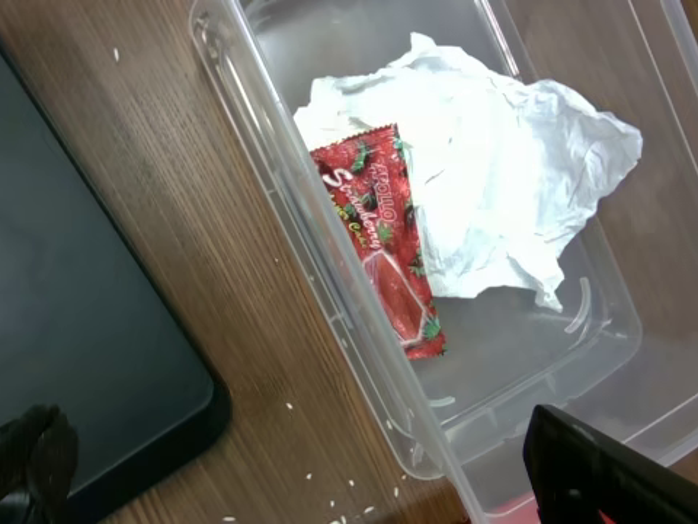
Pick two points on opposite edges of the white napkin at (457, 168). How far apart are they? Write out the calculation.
True size ≈ 18.3 cm
Edges: (311, 92), (577, 231)
Size in pixels = √((577 - 311)² + (231 - 92)²) = 300 px
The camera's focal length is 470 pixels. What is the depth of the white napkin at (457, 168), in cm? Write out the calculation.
Depth = focal length × true size / size in pixels = 470 × 18.3 / 300 = 28.7 cm
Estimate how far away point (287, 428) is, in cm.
28.9
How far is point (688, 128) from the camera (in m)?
0.230
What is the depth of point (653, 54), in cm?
23.0
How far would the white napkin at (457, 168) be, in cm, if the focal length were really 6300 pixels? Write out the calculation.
Depth = focal length × true size / size in pixels = 6300 × 18.3 / 300 = 384.3 cm
